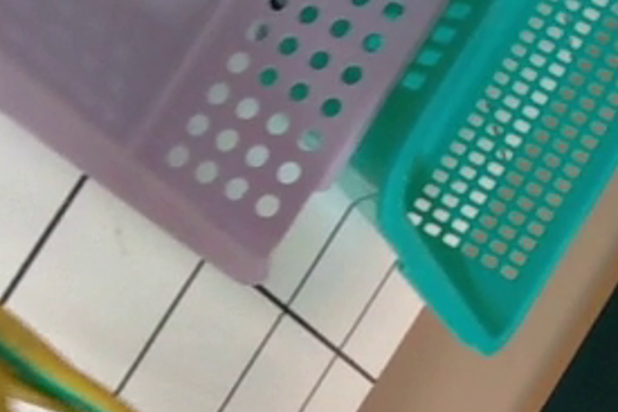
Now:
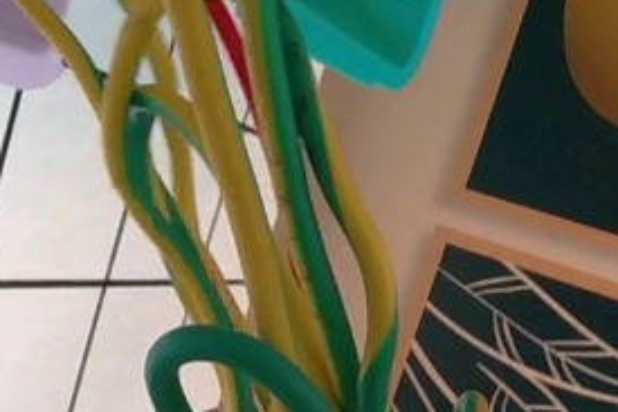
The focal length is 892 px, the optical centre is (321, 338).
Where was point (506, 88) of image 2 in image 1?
[567, 379]
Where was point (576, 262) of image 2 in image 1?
out of view
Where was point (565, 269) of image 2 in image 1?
out of view
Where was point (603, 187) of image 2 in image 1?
out of view
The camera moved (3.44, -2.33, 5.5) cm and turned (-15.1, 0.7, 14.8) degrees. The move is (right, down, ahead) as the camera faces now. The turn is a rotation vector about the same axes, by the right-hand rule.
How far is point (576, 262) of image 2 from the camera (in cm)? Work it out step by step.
In image 1: out of view, so can't triangulate
Depth by eye ≈ 63.1 cm
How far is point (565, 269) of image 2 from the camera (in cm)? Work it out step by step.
In image 1: out of view, so can't triangulate
Depth by eye ≈ 63.3 cm
